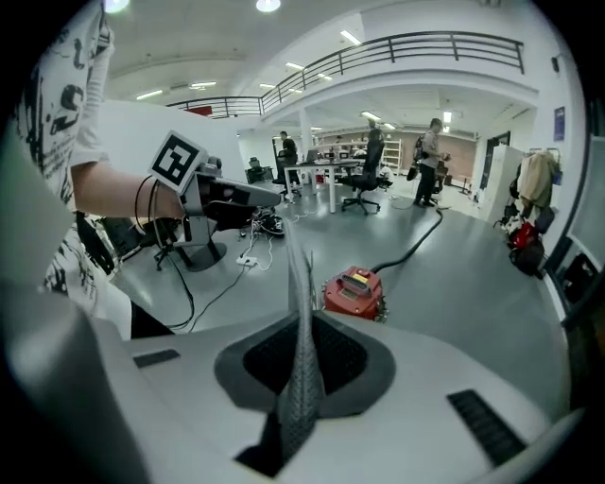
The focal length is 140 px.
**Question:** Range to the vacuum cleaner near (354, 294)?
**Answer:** About 0.520 m.

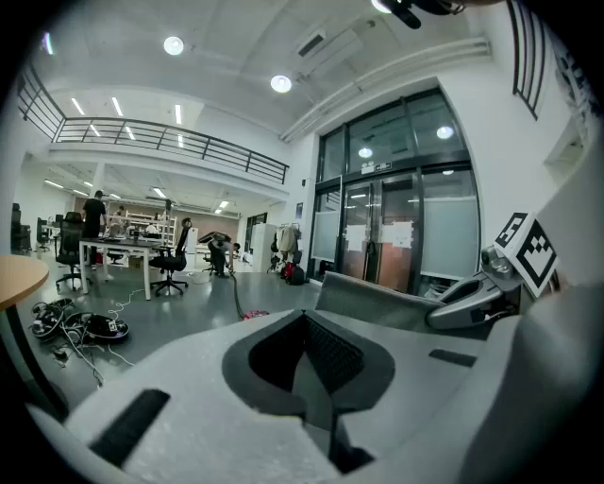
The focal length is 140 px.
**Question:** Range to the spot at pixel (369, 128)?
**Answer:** About 2.836 m.

